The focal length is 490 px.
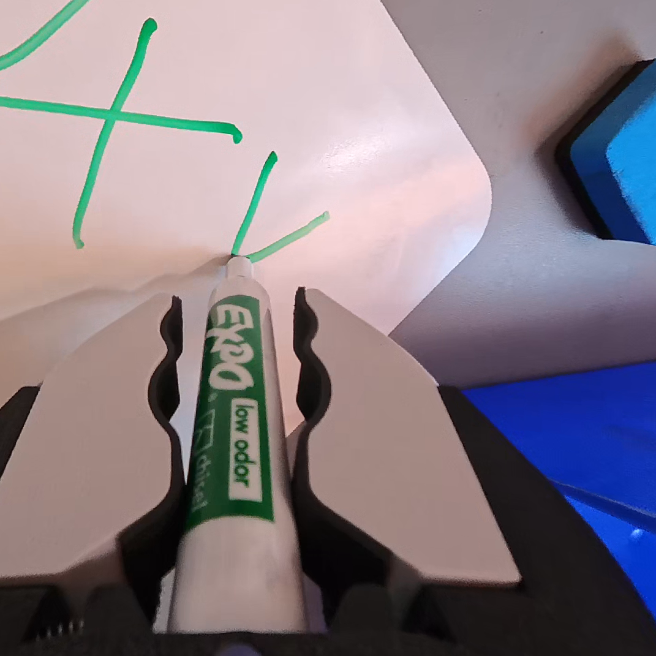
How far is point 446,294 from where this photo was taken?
0.199m

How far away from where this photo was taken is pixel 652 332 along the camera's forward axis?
250mm

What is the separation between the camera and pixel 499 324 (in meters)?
0.213

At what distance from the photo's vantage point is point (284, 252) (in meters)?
0.166

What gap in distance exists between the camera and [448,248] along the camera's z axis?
193 mm

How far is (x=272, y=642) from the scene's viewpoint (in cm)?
5.2

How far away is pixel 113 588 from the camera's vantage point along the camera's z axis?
0.184 feet

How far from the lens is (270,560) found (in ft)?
0.212

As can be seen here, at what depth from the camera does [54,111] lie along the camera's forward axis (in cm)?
12.6
